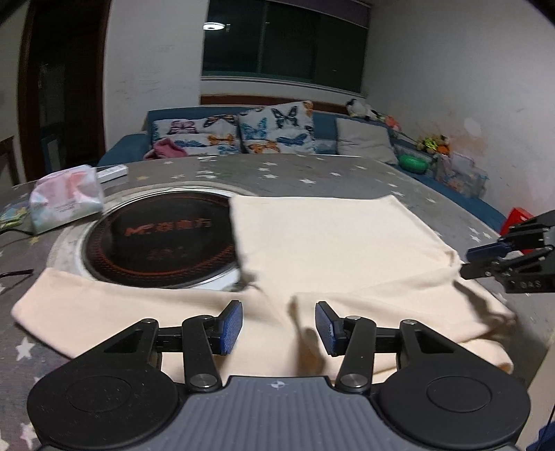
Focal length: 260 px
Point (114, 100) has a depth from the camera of 1410 millimetres.
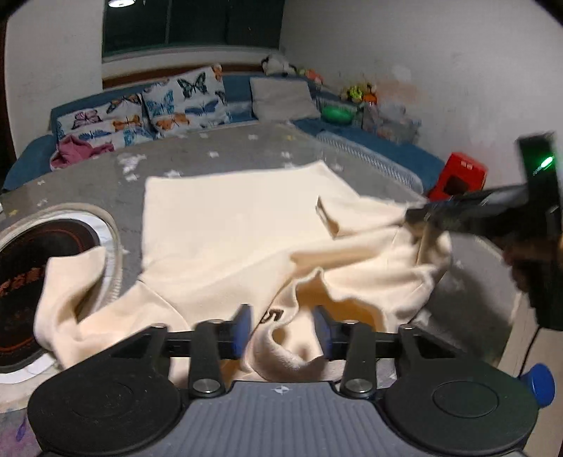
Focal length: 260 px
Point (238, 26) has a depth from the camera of 2041 millimetres.
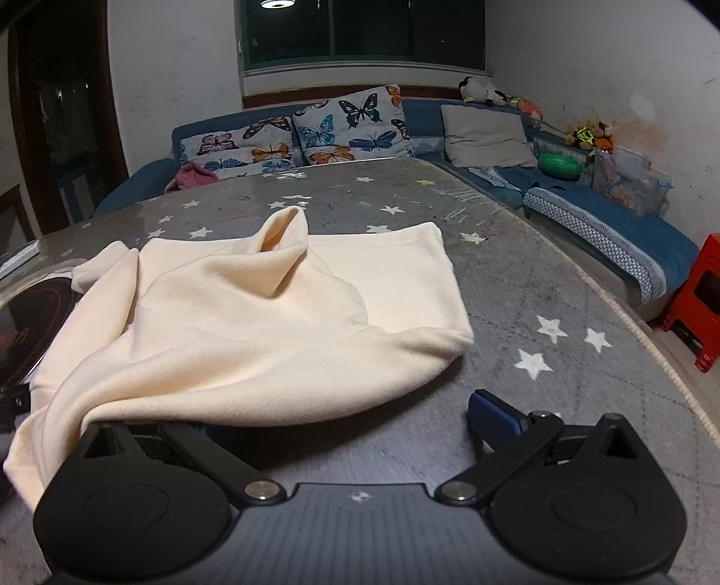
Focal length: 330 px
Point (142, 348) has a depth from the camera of 108 millimetres.
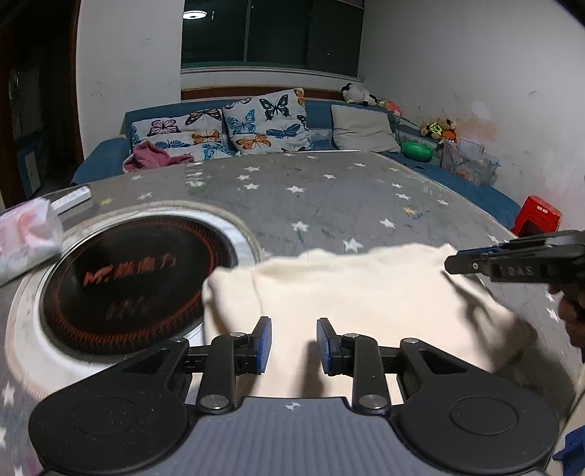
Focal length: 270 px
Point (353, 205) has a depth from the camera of 392 millimetres.
